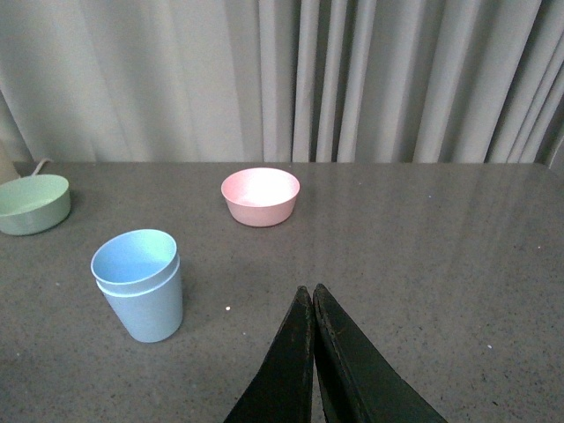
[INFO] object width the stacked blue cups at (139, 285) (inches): 3
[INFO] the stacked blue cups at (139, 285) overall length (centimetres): 11
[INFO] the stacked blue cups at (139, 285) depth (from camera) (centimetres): 30
